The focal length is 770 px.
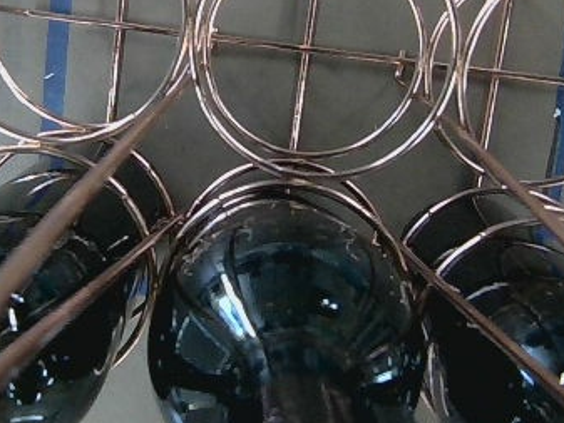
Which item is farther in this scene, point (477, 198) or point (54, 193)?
point (477, 198)

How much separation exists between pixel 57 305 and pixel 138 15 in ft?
0.605

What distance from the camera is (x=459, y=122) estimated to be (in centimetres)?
35.6

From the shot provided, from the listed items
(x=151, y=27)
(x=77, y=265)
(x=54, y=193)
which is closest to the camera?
(x=77, y=265)

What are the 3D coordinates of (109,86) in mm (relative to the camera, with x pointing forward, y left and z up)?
(359, 81, 59)

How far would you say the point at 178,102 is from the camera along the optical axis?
1.184ft

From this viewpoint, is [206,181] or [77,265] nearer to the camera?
[77,265]

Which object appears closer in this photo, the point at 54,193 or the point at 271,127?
the point at 54,193

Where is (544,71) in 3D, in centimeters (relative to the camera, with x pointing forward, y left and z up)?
(35.8, -12.1, 6.5)

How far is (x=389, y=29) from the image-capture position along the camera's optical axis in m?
0.354

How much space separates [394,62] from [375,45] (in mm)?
12

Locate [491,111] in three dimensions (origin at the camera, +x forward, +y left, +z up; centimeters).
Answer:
(36.1, -9.7, 4.7)

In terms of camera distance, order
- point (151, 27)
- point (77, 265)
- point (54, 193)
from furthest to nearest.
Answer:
point (151, 27) > point (54, 193) > point (77, 265)

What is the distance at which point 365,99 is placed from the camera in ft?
1.184

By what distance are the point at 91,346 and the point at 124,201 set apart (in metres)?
0.091

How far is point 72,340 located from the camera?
214 mm

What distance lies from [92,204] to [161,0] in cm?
12.2

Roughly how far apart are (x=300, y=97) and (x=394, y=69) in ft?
0.149

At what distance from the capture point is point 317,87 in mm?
360

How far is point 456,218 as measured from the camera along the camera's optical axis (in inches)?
13.32

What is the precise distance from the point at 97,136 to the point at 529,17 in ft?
0.663

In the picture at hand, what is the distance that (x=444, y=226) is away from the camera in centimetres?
33.5

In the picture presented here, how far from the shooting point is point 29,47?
35.7cm
